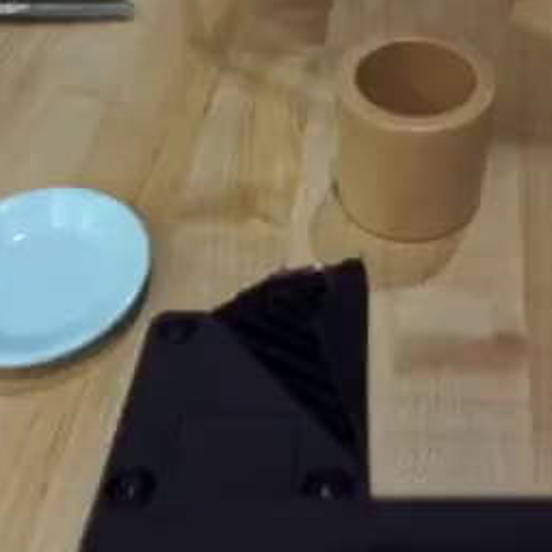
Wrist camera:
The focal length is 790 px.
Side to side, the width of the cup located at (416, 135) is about 5 cm.
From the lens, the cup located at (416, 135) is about 26 cm away.
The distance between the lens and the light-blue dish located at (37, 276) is 28 cm.
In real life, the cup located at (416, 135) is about 8 cm long.
